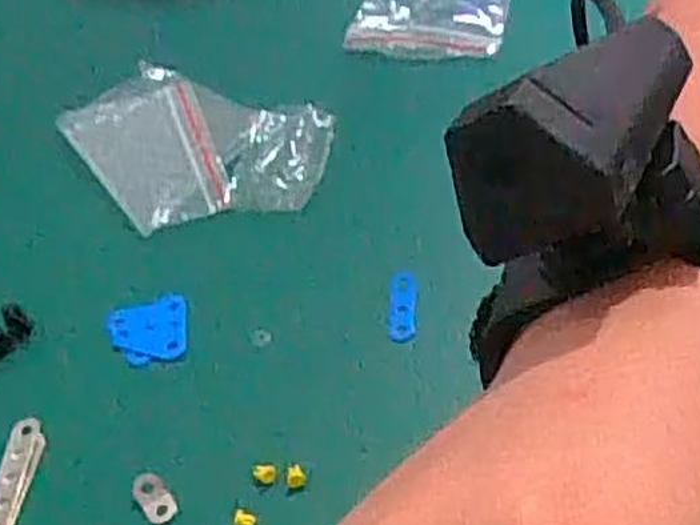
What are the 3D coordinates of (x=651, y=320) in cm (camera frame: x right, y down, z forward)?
(5.9, 1.1, 18.2)

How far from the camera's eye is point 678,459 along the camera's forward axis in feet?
0.460

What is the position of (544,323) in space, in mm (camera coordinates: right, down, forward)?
(42, 13, 203)

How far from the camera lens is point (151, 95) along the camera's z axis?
0.480 m

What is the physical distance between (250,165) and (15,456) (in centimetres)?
15.8

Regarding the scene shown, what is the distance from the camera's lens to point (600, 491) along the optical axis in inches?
5.19

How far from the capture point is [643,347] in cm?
17.4

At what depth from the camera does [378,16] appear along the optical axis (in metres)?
0.506

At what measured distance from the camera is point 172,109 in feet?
1.551

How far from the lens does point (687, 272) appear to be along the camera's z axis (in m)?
0.194

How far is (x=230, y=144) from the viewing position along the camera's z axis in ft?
1.492

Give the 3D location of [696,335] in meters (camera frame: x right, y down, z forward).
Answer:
(0.068, 0.014, 0.179)

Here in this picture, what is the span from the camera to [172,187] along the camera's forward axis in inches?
17.57
